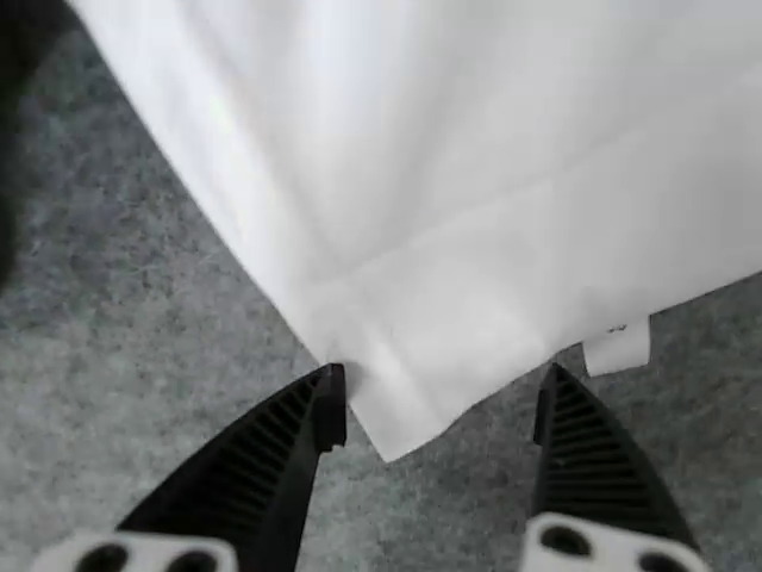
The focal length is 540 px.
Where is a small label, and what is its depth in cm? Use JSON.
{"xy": [618, 348], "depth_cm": 13.1}
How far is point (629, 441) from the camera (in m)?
0.09
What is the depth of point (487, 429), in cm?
14.4
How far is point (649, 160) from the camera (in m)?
0.11
